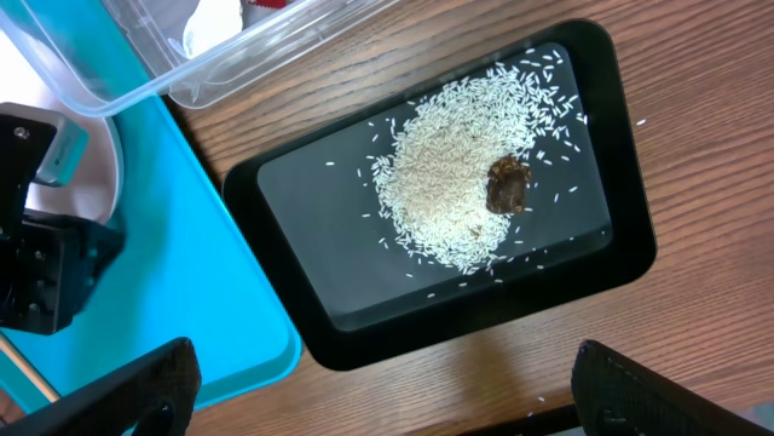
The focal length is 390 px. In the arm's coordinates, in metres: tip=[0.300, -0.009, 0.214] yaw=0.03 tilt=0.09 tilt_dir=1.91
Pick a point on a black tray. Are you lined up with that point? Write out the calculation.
Black tray: at (371, 314)
Spot straight below the gripper: (393, 165)
Offset right in the image ≈ -0.016 m
Offset up in the image ≈ -0.136 m
Image right, in the arm's axes = (cos(yaw), sin(yaw)) = (cos(0.03), sin(0.03)) = (1.000, 0.030)
Image up, in the arm's axes = (-sin(yaw), cos(yaw)) = (-0.030, 1.000)
Move = offset right × image right + offset up × image up = -0.016 × (1.000, 0.030) + (-0.136) × (-0.030, 1.000) = (-0.012, -0.136) m
New position = tip + move = (0.300, -0.009) + (-0.012, -0.136) = (0.288, -0.145) m
Distance to move = √((-0.012)² + (-0.136)²) = 0.137 m
Lined up (within 0.02 m)? 0.137 ≥ 0.02, so no
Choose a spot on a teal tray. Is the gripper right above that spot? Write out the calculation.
Teal tray: at (184, 286)
Spot straight below the gripper: (393, 165)
Offset right in the image ≈ -0.183 m
Offset up in the image ≈ -0.113 m
Image right, in the arm's axes = (cos(yaw), sin(yaw)) = (cos(0.03), sin(0.03)) = (1.000, 0.030)
Image up, in the arm's axes = (-sin(yaw), cos(yaw)) = (-0.030, 1.000)
Move = offset right × image right + offset up × image up = -0.183 × (1.000, 0.030) + (-0.113) × (-0.030, 1.000) = (-0.180, -0.118) m
New position = tip + move = (0.300, -0.009) + (-0.180, -0.118) = (0.120, -0.127) m
Distance to move = √((-0.180)² + (-0.118)²) = 0.215 m
Lined up (within 0.02 m)? 0.215 ≥ 0.02, so no
